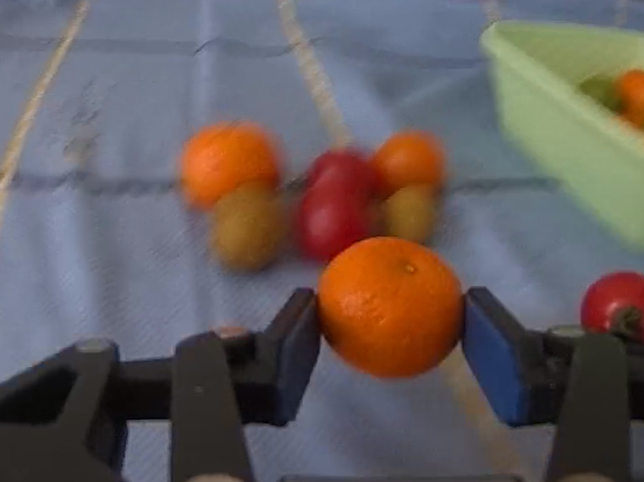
i need the depth for the orange at pixel column 391, row 302
(Unit: mm) -> about 141 millimeters
Any idea how wide the brown fruit at pixel column 250, row 215 is? (Unit: mm) -> about 27 millimeters
What's the depth of the brown fruit at pixel column 250, row 215 in this frame? (Unit: mm) -> about 214 millimeters
How much distance lies between the brown fruit at pixel column 250, row 215 and the orange at pixel column 391, row 302, point to point? (Unit: mm) -> about 90 millimeters
